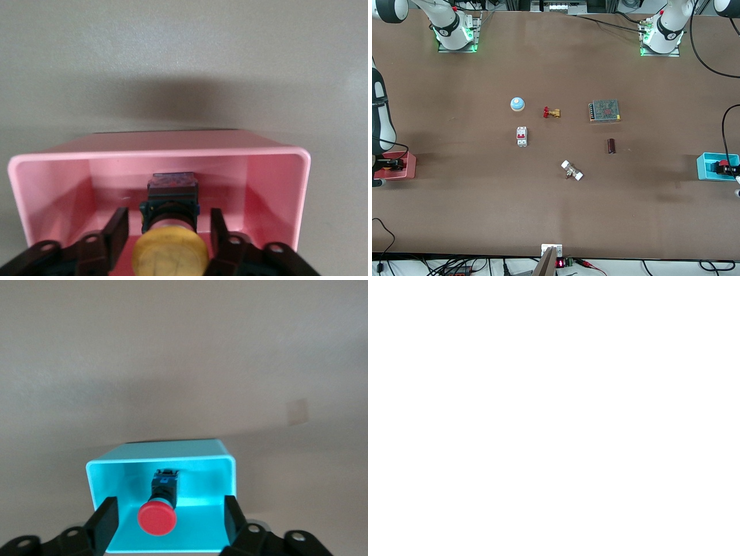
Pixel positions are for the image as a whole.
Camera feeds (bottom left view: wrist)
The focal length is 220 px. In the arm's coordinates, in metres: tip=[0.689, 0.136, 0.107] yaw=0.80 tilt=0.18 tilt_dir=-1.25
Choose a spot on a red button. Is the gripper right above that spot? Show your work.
Red button: pixel (156, 518)
Spot straight below the gripper: (185, 447)
Error right in the image ~ -0.023 m
Error up in the image ~ -0.044 m
Image right, in the arm's axes = (cos(yaw), sin(yaw)) = (cos(0.80), sin(0.80)) = (0.697, 0.717)
Image up, in the arm's axes = (-sin(yaw), cos(yaw)) = (-0.717, 0.697)
Move = error right * image right + error up * image up = -0.023 * (0.697, 0.717) + (-0.044) * (-0.717, 0.697) = (0.016, -0.047) m
New position = tip + move = (0.689, 0.136) + (0.016, -0.047) = (0.705, 0.089) m
Length of the move = sqrt(0.016**2 + (-0.047)**2) = 0.050 m
Lined up (within 0.02 m)? 0.050 >= 0.02, so no
